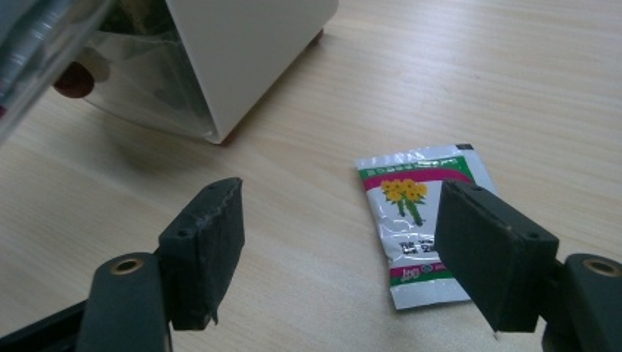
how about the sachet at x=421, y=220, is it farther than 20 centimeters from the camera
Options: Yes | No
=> No
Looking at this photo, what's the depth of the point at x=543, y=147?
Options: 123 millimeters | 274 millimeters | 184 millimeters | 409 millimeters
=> 184 millimeters
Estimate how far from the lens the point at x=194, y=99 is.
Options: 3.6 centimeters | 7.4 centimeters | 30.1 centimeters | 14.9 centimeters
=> 14.9 centimeters
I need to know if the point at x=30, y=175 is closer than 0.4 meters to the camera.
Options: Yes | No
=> Yes
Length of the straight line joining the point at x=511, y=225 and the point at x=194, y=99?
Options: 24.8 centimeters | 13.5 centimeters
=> 13.5 centimeters
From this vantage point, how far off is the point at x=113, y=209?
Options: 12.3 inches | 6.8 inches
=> 6.8 inches
